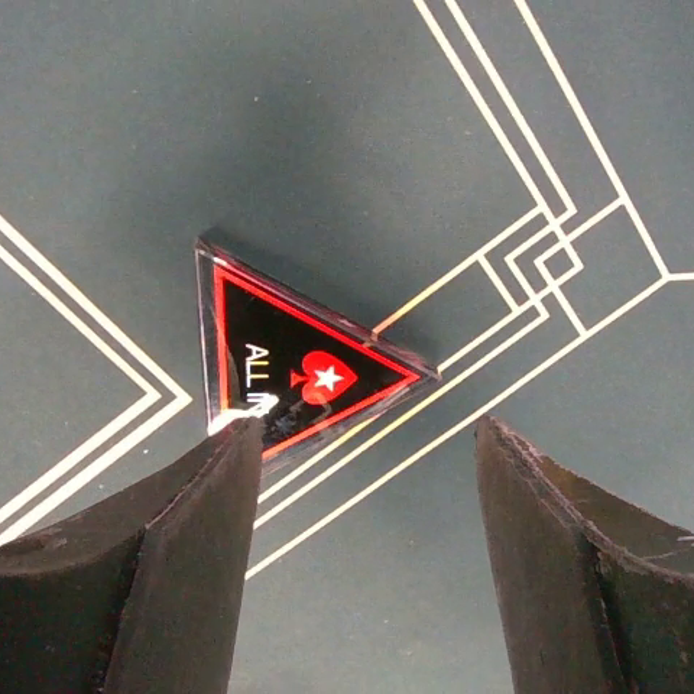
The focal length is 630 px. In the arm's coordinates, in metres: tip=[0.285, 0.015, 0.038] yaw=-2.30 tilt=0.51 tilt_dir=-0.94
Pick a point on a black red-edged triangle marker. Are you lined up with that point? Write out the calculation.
Black red-edged triangle marker: at (291, 353)
Where the gripper would land: (356, 426)
Error right in the picture: about -0.016 m
Error up in the picture: about 0.023 m
Picture right, in the arm's axes = (cos(yaw), sin(yaw)) = (cos(-2.30), sin(-2.30)) = (-0.666, -0.746)
Picture up, in the arm's axes = (-sin(yaw), cos(yaw)) = (0.746, -0.666)
Move = error right * picture right + error up * picture up = -0.016 * (-0.666, -0.746) + 0.023 * (0.746, -0.666) = (0.028, -0.003) m
Target = tip + move = (0.285, 0.015) + (0.028, -0.003) = (0.313, 0.012) m
Distance to move = sqrt(0.028^2 + (-0.003)^2) = 0.028 m
Lined up (within 0.02 m)? 0.028 >= 0.02, so no
